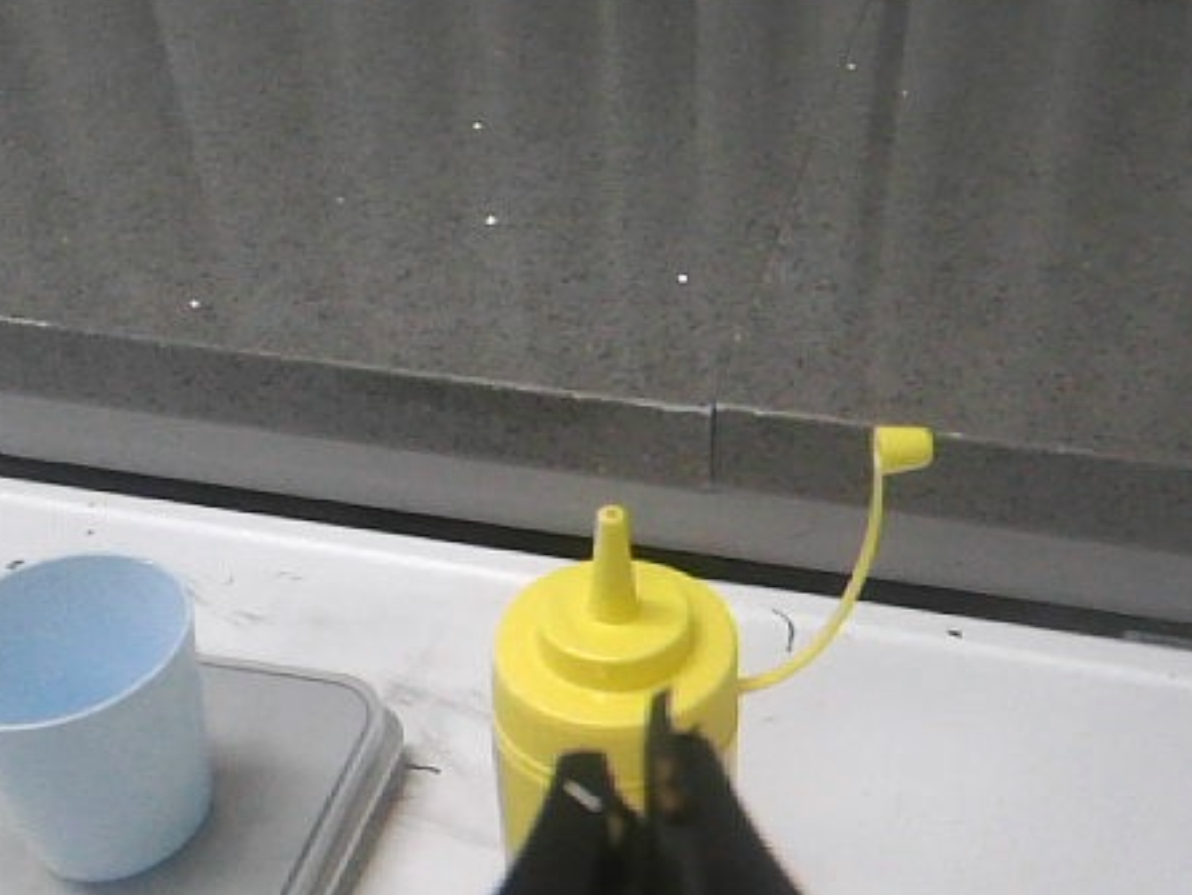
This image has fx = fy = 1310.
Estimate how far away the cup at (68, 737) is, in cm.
40.1
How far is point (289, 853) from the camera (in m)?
0.42
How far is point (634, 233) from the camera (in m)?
0.66
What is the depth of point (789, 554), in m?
0.58
